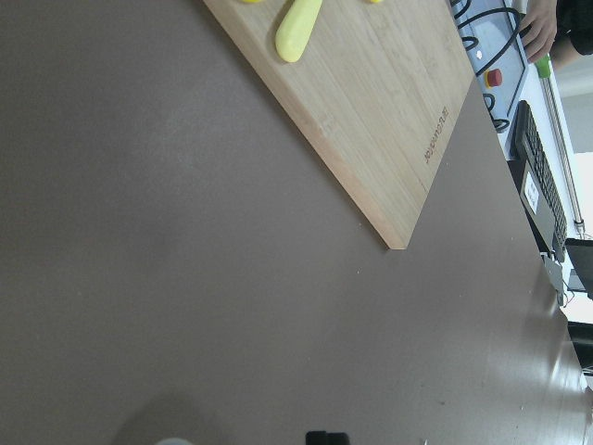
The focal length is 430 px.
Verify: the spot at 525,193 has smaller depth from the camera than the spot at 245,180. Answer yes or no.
no

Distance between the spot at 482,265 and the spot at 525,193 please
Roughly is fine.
The actual distance between the spot at 482,265 and the spot at 525,193 is close to 0.32 m.

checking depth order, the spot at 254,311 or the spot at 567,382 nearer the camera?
Between the spot at 254,311 and the spot at 567,382, the one more in the foreground is the spot at 254,311.

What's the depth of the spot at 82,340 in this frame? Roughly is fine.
In this image, the depth of the spot at 82,340 is roughly 0.20 m.

